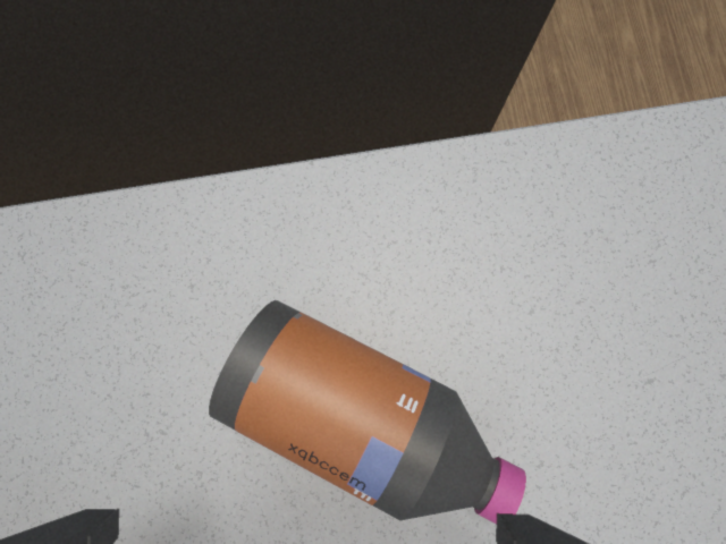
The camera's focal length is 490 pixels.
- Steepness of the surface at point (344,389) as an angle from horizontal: 20 deg
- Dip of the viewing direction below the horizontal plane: 79 deg
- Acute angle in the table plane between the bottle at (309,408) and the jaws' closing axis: 26 deg
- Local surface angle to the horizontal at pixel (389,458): 10 deg
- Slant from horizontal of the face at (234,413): 41 deg
